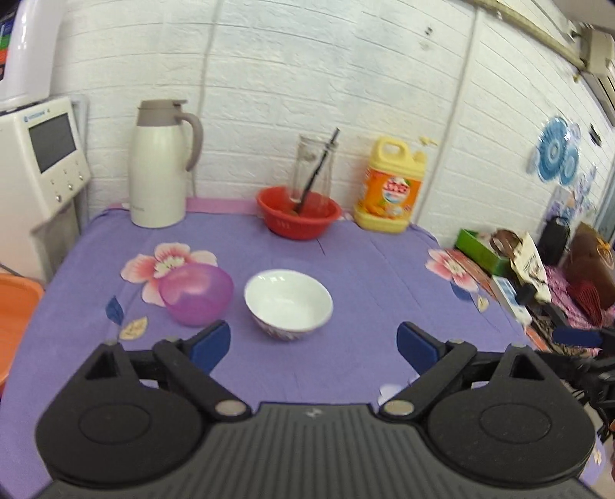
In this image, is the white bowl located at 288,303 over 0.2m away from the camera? yes
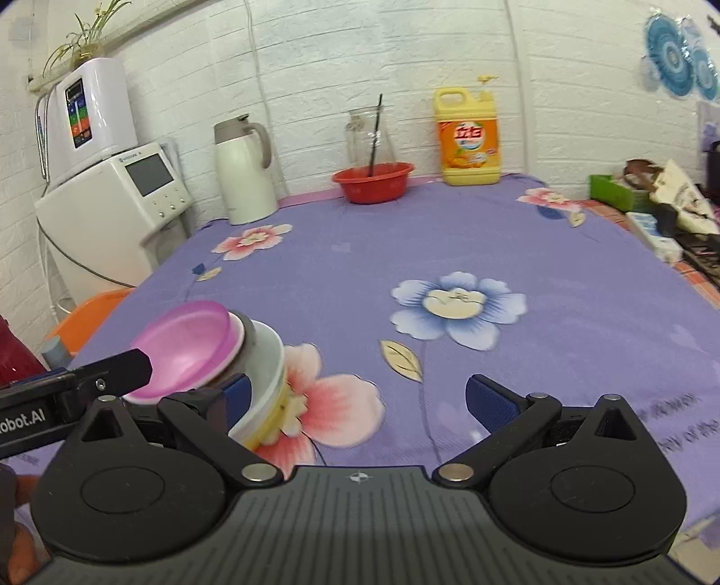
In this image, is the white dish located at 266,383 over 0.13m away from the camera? yes
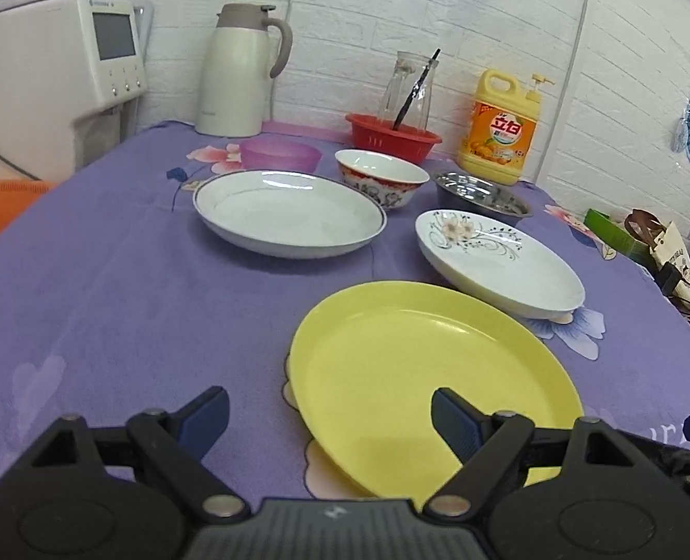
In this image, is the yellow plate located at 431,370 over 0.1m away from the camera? yes
